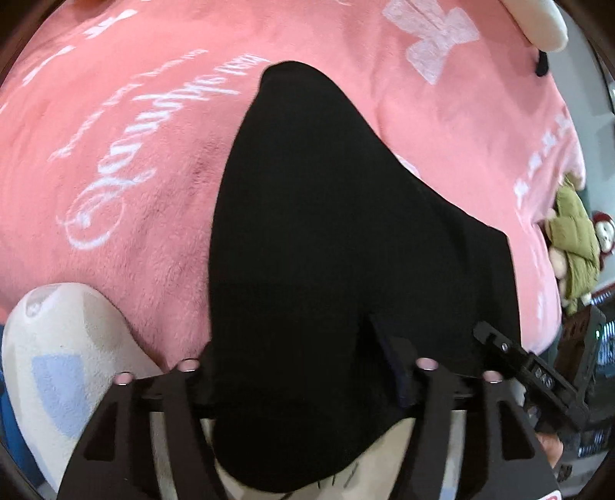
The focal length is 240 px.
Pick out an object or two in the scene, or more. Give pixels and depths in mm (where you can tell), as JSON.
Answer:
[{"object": "pink blanket", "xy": [134, 115], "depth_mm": 118}, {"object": "folded black pants", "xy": [326, 230]}]

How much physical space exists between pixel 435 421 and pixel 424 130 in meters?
0.477

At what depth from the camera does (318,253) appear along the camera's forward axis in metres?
0.103

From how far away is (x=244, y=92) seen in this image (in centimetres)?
17.7

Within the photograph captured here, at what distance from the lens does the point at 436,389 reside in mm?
59

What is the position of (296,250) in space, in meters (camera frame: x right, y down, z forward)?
(-0.005, -0.003, 0.099)

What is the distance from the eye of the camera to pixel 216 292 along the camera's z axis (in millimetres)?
87

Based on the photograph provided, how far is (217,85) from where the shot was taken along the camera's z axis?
0.164m

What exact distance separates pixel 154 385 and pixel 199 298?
6.6 cm

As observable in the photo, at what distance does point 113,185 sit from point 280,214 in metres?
0.115

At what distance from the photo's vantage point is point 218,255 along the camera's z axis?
9.2 centimetres

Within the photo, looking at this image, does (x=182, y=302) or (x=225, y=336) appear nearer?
(x=225, y=336)

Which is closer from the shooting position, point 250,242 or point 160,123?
point 250,242

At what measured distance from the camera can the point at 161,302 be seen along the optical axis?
0.115 meters

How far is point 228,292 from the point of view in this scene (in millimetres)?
86

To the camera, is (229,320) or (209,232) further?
(209,232)

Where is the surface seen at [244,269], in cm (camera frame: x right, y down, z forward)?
(-2.5, 0.4, 9.0)

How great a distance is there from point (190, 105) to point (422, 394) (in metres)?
0.223
